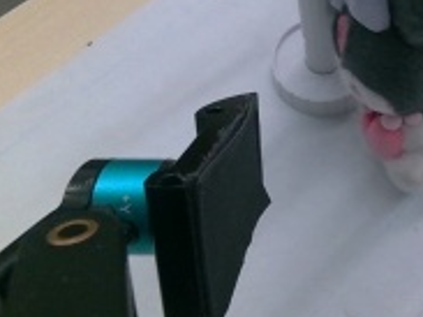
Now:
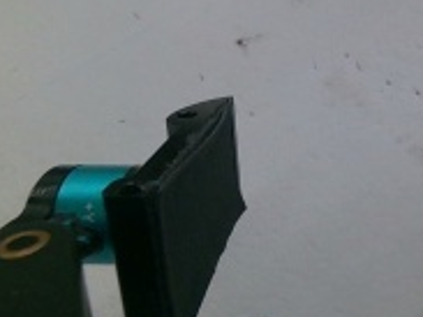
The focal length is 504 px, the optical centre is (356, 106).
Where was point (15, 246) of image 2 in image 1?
on the gripper
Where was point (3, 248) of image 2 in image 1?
on the gripper
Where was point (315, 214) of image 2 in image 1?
out of view
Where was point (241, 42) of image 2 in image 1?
out of view
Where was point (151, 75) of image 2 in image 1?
out of view
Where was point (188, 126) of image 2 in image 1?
on the gripper
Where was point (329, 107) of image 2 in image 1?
out of view
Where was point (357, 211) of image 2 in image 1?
out of view
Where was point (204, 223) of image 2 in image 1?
on the gripper
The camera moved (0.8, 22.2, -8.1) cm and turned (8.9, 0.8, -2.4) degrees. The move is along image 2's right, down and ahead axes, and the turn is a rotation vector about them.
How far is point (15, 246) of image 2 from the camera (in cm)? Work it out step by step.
Same point in image 1: it moves with the camera, so can't triangulate
Estimated depth ≈ 6.4 cm
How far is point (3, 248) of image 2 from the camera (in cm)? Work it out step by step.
Same point in image 1: it moves with the camera, so can't triangulate
Estimated depth ≈ 6.3 cm
